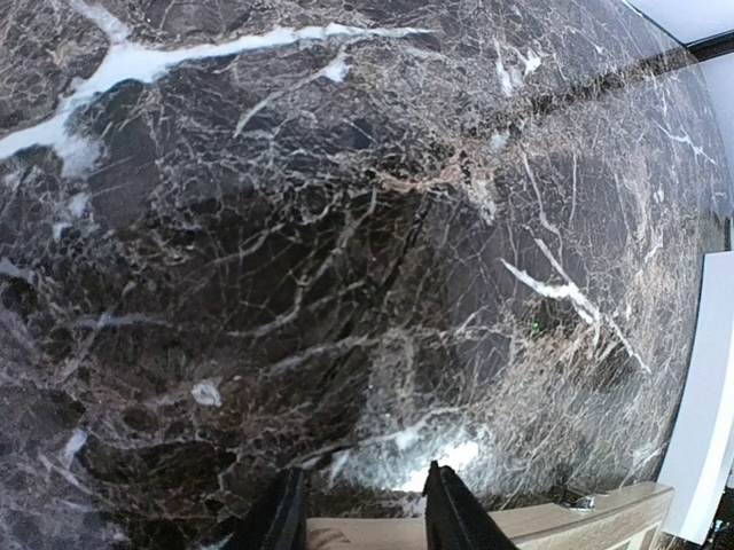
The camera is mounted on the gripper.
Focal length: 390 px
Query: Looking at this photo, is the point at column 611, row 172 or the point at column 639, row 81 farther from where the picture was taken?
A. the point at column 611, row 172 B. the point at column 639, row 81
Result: B
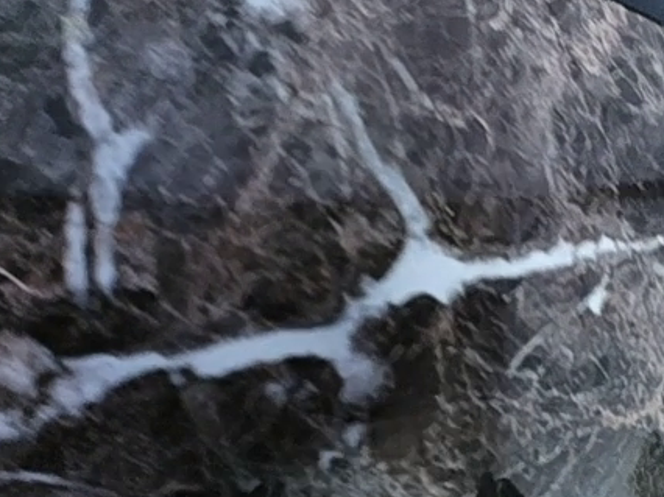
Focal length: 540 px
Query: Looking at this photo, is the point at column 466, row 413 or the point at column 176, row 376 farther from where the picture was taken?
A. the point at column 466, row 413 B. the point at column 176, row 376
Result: A
